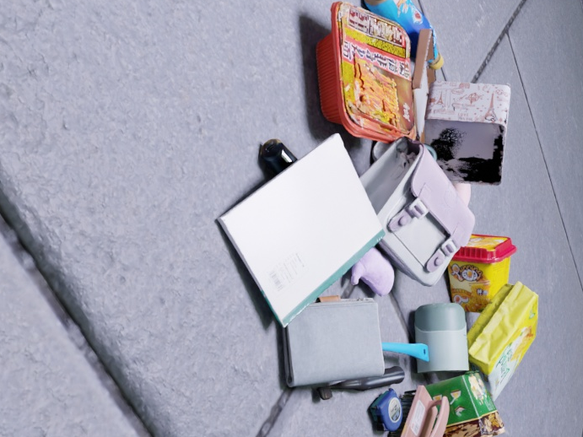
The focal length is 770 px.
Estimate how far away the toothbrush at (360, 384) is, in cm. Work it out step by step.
Edge pixels: (317, 397), (404, 372)
Physical span parallel to the image plane ≈ 12.3 cm
Apparent span = √((404 - 317)² + (397 - 372)²) = 91 px
Distance from the camera = focal length × physical span / apparent span = 770 × 12.3 / 91 = 104.1 cm
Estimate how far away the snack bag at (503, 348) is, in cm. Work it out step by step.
Edge pixels: (518, 281), (493, 400)
Physical span parallel to the image plane ≈ 21.2 cm
Apparent span = √((518 - 493)² + (400 - 281)²) = 122 px
Distance from the camera = focal length × physical span / apparent span = 770 × 21.2 / 122 = 133.8 cm
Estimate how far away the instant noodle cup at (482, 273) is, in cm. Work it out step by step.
Edge pixels: (480, 234), (480, 312)
Physical span parallel to the image plane ≈ 13.9 cm
Apparent span = 312 - 234 = 78 px
Distance from the camera = focal length × physical span / apparent span = 770 × 13.9 / 78 = 137.2 cm
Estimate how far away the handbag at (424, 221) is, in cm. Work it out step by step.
Edge pixels: (373, 164), (446, 268)
Physical span parallel to the image plane ≈ 18.6 cm
Apparent span = √((446 - 373)² + (268 - 164)²) = 127 px
Distance from the camera = focal length × physical span / apparent span = 770 × 18.6 / 127 = 112.8 cm
